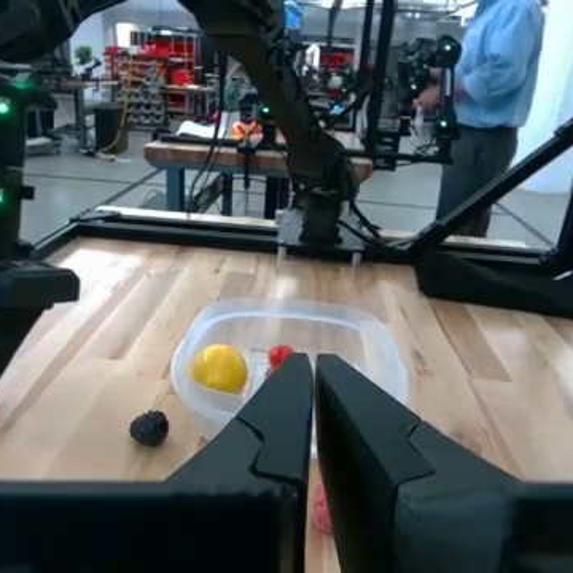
Answer false or true: in the wrist camera view, the gripper is to the right of the yellow toy fruit at (218, 363).
true
Pushed sideways the long way to the frame's border, which border does the dark berry at (148, 428) hit, left or right?
right
